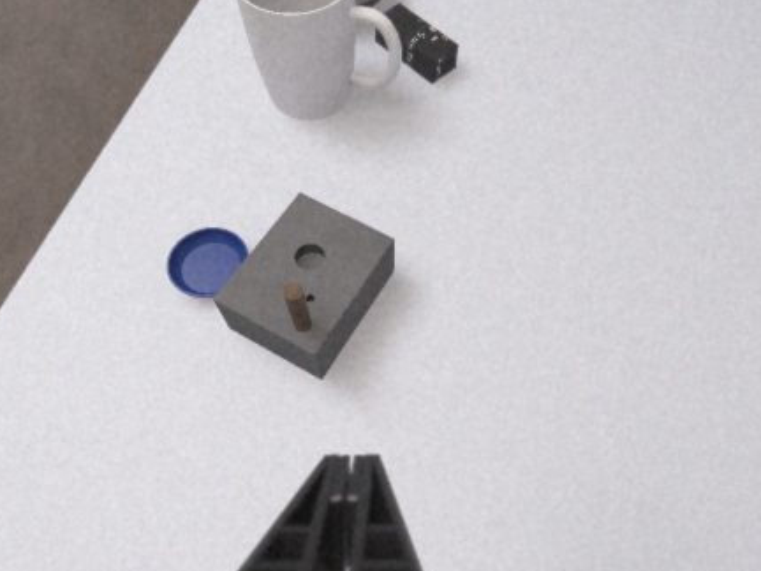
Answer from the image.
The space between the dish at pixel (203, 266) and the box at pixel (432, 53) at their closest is 211 mm.
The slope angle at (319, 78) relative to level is 85 degrees.
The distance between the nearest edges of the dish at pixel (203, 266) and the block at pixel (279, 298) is 10 mm.
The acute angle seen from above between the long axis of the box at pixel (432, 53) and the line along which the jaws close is 46 degrees.
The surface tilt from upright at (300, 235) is 89 degrees.
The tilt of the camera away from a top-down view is 28 degrees.
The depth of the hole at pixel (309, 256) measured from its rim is 11 mm.
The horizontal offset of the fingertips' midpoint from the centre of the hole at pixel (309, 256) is 178 mm.
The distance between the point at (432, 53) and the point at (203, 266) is 248 mm.
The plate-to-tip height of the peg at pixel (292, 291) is 41 mm.
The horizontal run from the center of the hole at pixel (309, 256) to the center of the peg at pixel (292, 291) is 46 mm.
